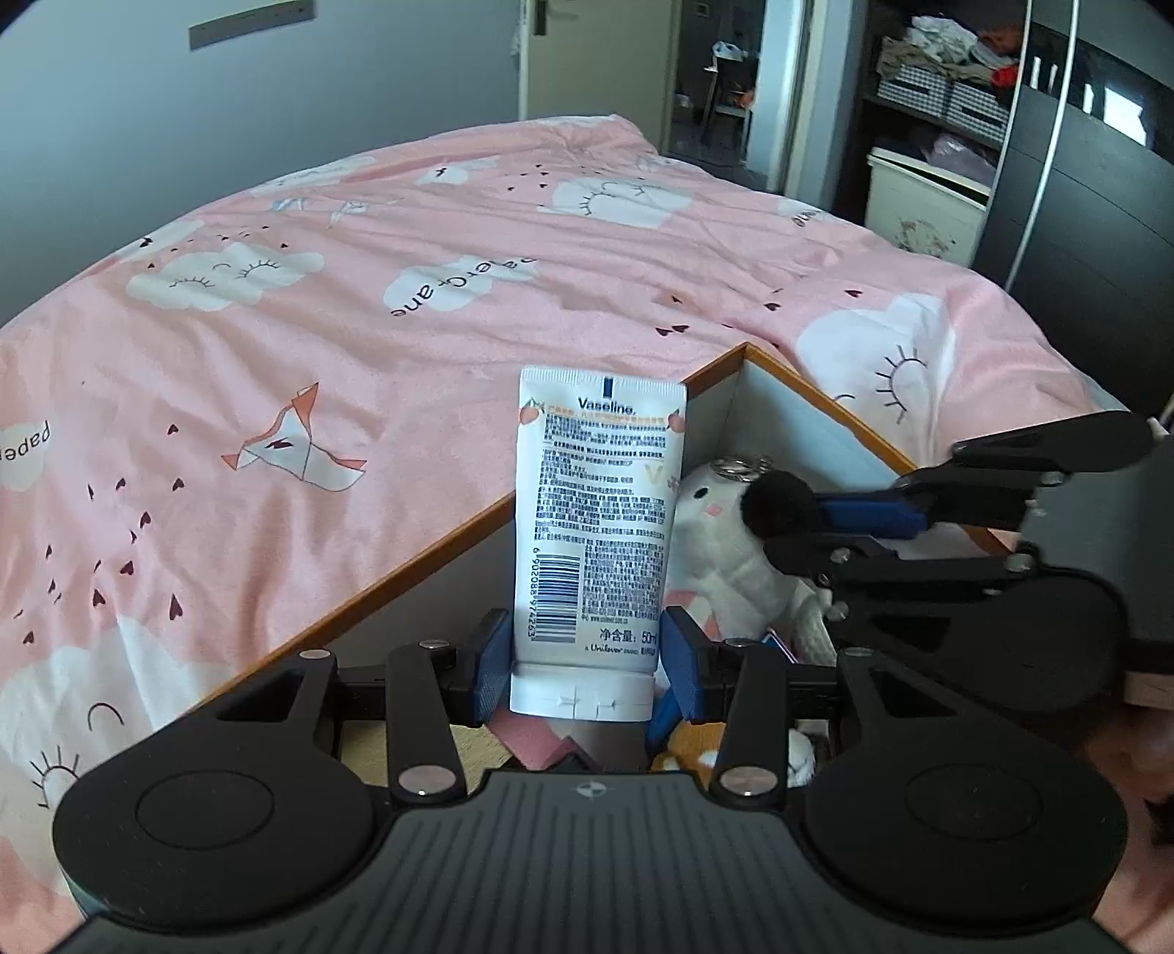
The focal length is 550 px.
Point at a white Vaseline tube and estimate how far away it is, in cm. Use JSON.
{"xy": [599, 514], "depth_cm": 15.7}
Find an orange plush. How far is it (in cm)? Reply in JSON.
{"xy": [694, 748], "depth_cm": 17.9}
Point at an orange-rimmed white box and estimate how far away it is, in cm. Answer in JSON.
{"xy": [444, 547], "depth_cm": 17.0}
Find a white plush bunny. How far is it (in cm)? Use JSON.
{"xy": [726, 565], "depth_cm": 21.5}
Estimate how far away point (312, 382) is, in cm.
38.1
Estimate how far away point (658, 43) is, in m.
1.81
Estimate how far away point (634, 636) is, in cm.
14.6
